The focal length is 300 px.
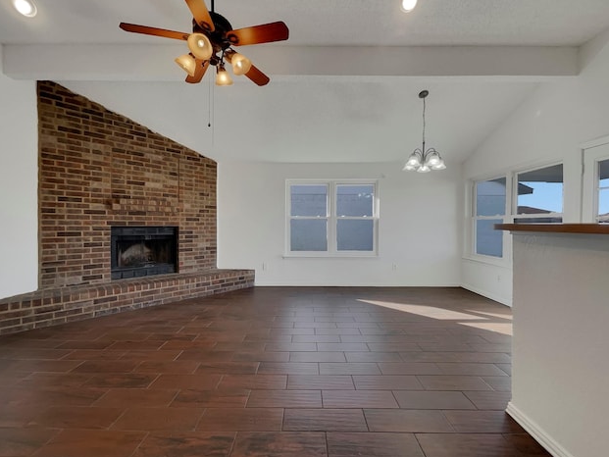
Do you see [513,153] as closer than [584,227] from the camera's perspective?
No

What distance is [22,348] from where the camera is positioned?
8.70 feet

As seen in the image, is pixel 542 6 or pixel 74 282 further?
pixel 74 282

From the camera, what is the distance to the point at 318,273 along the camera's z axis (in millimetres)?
5326

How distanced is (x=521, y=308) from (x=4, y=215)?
15.0 feet

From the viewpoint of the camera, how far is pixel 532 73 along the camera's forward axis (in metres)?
2.85

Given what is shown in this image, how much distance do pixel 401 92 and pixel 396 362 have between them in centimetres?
292

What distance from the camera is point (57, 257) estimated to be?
3588 millimetres

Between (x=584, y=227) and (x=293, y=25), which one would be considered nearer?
(x=584, y=227)

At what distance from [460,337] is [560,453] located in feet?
5.00

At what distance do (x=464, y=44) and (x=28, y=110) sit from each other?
181 inches

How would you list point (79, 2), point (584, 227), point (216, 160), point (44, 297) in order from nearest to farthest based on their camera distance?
1. point (584, 227)
2. point (79, 2)
3. point (44, 297)
4. point (216, 160)

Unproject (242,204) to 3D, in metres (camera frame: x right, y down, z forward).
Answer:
(-1.09, -0.42, 5.29)

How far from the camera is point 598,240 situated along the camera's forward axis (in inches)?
51.0

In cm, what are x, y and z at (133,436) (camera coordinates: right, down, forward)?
(-91, 112, 161)

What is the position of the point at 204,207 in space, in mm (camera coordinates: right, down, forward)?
(-1694, -357, 5084)

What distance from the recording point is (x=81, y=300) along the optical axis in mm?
3464

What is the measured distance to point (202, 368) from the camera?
2331 millimetres

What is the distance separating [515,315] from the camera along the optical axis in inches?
70.8

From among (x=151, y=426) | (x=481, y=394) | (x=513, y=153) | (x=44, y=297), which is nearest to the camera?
(x=151, y=426)

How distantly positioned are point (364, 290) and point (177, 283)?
2919mm

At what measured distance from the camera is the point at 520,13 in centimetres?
241

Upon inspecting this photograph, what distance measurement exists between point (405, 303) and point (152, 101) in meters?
4.26
